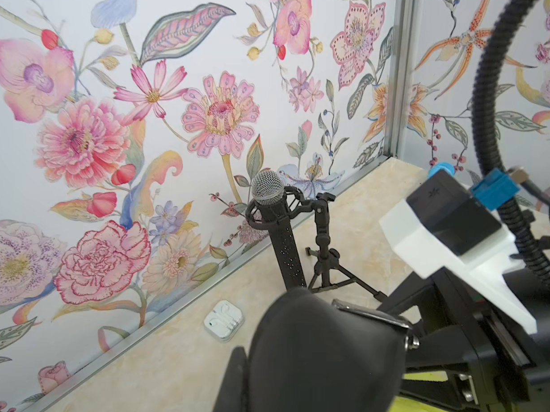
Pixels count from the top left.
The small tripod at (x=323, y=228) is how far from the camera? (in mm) about 448 mm
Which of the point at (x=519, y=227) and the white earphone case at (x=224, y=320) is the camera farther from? the white earphone case at (x=224, y=320)
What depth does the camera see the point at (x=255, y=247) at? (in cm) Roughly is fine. about 68 cm
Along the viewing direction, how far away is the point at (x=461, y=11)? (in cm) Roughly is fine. about 63 cm
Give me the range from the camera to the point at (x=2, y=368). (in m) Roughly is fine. about 0.43 m
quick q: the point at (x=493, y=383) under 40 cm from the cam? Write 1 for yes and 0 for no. 1
